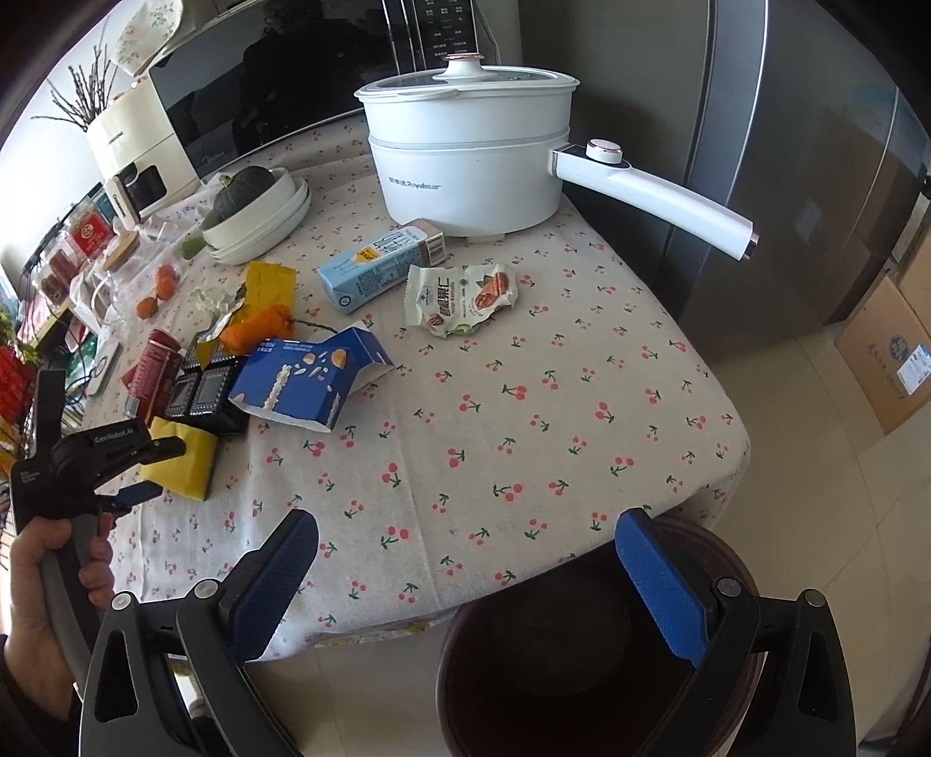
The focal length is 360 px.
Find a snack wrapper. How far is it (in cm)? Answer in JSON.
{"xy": [459, 297], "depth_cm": 30.6}
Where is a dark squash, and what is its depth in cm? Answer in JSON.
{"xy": [242, 191], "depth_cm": 33.6}
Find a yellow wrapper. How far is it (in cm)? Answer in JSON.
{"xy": [267, 285], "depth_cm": 28.9}
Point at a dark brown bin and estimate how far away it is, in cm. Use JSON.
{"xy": [553, 658], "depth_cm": 39.5}
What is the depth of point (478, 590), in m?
0.193
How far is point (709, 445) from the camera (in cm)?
22.1
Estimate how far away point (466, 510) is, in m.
0.217
